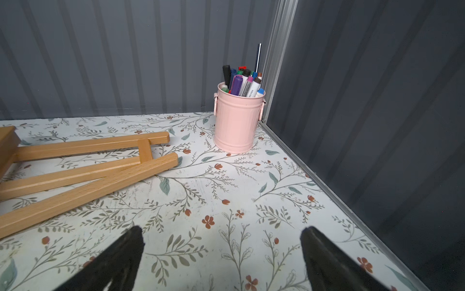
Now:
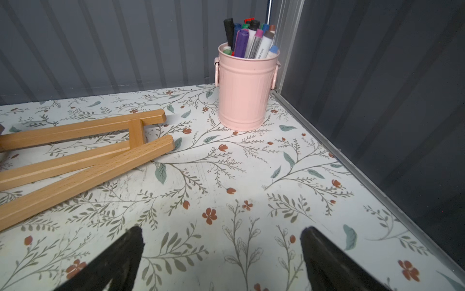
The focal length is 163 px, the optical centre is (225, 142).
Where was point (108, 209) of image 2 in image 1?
[119, 214]
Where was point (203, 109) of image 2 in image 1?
[201, 133]
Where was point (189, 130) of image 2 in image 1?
[189, 150]
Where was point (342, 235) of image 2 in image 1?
hidden
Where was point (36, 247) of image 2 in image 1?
[53, 246]
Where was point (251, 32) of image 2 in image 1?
[244, 77]
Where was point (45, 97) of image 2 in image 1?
[53, 114]
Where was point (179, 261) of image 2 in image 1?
[183, 258]
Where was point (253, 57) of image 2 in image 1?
[245, 95]
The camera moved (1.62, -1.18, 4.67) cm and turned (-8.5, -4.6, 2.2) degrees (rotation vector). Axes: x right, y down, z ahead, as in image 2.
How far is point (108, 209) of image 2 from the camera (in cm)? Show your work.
In image 1: (119, 214)
Lens distortion: small, but non-square pixels can throw off triangulation
Depth by eye ≈ 18.6 cm
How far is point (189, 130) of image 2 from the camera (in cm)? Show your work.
In image 1: (189, 150)
Lens distortion: small
Without the rotation = (189, 150) rotated by (8.5, 4.6, -2.2) degrees = (202, 127)
Parallax in x = 202 − 189 = 13 px
Pixels from centre = 202 − 225 = -23 px
Depth = (focal length × move right − pixels from centre × move ahead) / parallax = (163 × 1.62 − (-23) × 4.67) / 13 = (264.06 − (-107.41)) / 13 = 371.47 / 13 = 28.6 cm
